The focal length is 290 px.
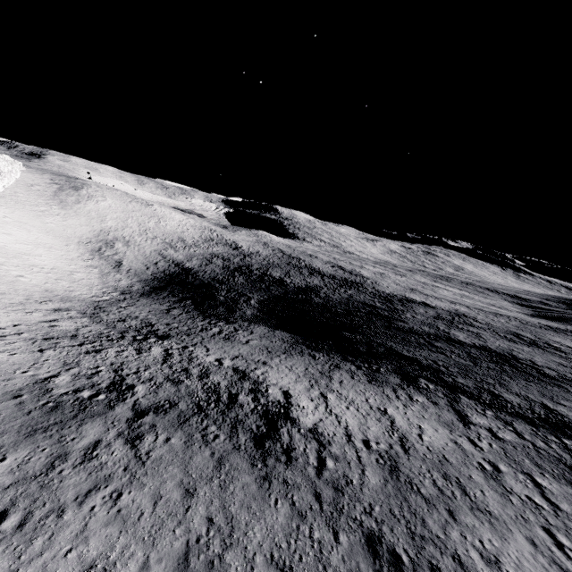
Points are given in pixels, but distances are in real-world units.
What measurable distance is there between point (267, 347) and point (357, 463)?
19.7 meters

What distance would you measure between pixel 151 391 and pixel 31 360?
28.4 feet

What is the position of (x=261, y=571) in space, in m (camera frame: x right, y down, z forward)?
(-0.69, 7.98, 8.00)

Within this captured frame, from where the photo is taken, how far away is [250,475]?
11586mm

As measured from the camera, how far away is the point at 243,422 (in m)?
15.6

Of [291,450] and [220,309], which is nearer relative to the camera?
[291,450]

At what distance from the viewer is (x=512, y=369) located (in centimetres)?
3166

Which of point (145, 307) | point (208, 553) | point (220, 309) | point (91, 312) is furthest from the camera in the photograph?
point (220, 309)

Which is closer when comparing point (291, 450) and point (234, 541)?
point (234, 541)

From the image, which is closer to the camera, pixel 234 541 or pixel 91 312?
pixel 234 541

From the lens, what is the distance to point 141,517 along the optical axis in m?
8.97

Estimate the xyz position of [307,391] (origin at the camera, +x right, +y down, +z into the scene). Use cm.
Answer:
(156, 779, 2120)

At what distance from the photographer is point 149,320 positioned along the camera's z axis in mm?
38000

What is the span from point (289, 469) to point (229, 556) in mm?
4428

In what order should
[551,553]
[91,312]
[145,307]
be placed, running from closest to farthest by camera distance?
[551,553]
[91,312]
[145,307]

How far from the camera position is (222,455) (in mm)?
12547

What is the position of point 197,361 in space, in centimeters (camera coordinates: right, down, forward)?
(-762, 647, 2450)

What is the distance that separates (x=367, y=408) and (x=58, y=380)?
19.3 m

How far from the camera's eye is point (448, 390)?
24469 mm

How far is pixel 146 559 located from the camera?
7.80 metres

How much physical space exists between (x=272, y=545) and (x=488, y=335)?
49188 mm

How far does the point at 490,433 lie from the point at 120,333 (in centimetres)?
3267

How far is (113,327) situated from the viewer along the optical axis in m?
31.8
